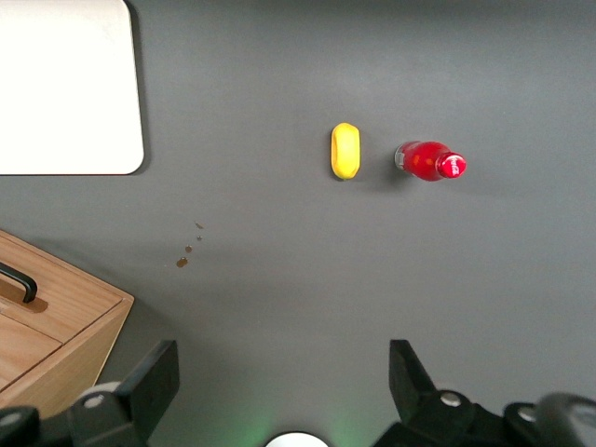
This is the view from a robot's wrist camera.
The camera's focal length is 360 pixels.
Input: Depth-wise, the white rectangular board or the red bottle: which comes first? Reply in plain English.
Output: the red bottle
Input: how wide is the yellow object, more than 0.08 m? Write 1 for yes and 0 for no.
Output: 0
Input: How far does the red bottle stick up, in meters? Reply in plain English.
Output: It stands 0.180 m high.
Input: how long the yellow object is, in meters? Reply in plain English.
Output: Around 0.081 m, longest side.
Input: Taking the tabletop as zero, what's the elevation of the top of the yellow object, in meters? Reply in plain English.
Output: It reaches 0.045 m.
